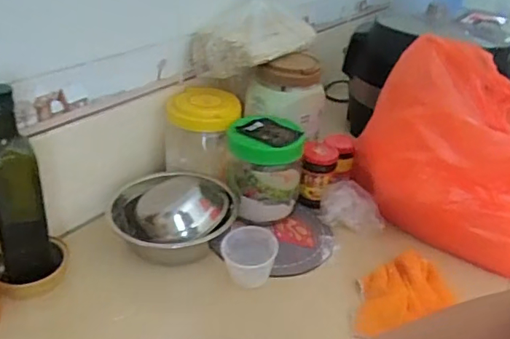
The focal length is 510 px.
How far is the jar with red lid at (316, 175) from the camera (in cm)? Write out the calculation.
Edge pixels: (323, 142), (309, 207)
Actual size ≈ 11.6 cm
Size in the image = √((323 - 309)² + (207 - 142)²) = 66 px
Depth = focal length · actual size / size in the image = 510 · 11.6 / 66 = 89.6 cm
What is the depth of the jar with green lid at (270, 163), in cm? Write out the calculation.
Edge pixels: (264, 115), (264, 224)
Actual size ≈ 17.6 cm
Size in the image = 224 - 115 = 109 px
Depth = focal length · actual size / size in the image = 510 · 17.6 / 109 = 82.3 cm
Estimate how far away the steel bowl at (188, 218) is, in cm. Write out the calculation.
Edge pixels: (107, 214), (236, 214)
Actual size ≈ 19.2 cm
Size in the image = 236 - 107 = 129 px
Depth = focal length · actual size / size in the image = 510 · 19.2 / 129 = 75.9 cm
